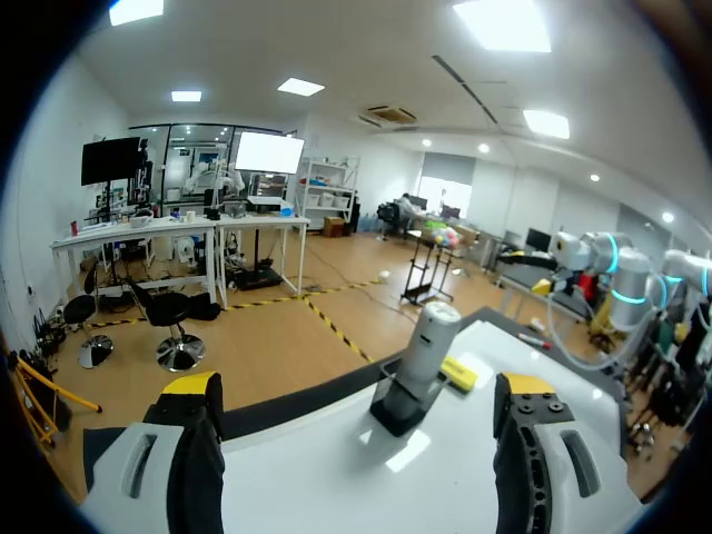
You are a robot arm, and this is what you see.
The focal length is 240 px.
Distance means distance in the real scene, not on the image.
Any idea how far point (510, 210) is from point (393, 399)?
about 500.4 centimeters
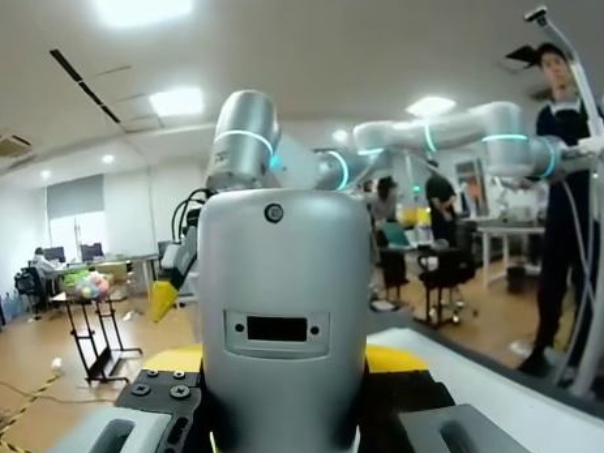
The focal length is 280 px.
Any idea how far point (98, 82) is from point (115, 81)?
about 18.0 centimeters
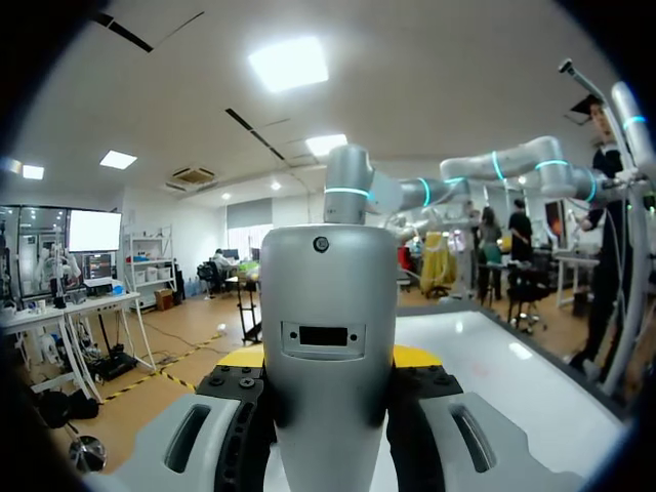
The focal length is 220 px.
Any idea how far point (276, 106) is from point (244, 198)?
about 356.8 centimeters
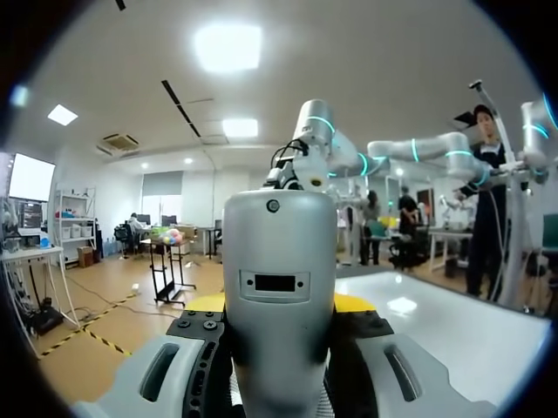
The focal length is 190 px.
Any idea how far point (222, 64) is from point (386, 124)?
about 276.1 centimeters
